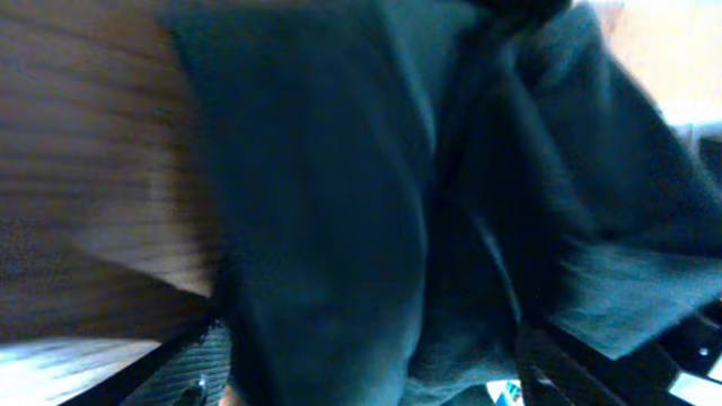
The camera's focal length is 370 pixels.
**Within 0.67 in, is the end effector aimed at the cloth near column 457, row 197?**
no

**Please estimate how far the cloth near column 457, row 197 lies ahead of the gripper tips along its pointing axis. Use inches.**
1.3 in

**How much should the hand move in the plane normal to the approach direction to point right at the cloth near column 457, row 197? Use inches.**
right 1.2 in and up 0.9 in

